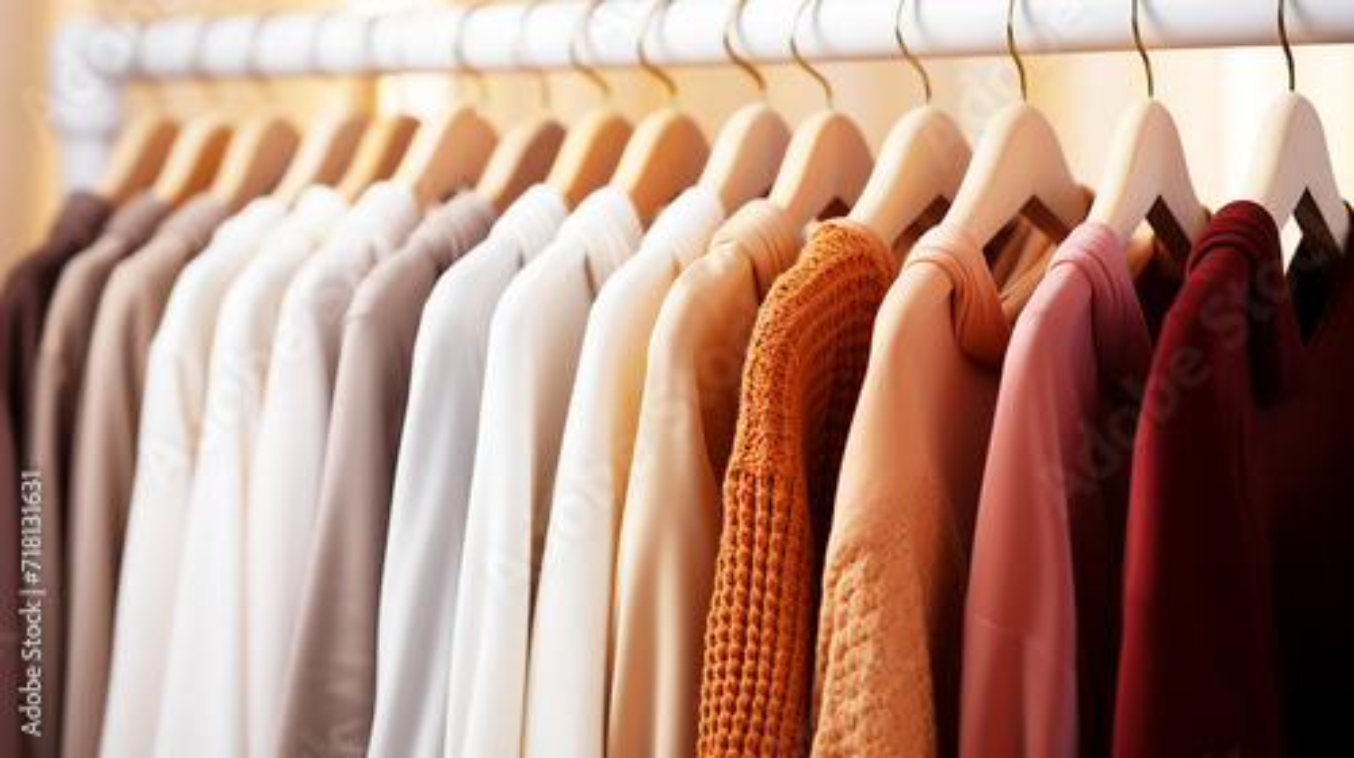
Estimate the distance from the camera to the wooden hanger at (255,147). In meters, please. Use a full sentence.

The wooden hanger at (255,147) is at a depth of 1.95 meters.

Estimate depth: the hanger hook at (253,60). In meters, please. Use a full sentence.

The z-distance from the camera to the hanger hook at (253,60) is 1.98 meters.

What is the Euclidean distance between the hanger hook at (253,60) and the wooden hanger at (255,147) in meters? Use a full sentence.

The hanger hook at (253,60) and the wooden hanger at (255,147) sit about 0.09 meters from each other.

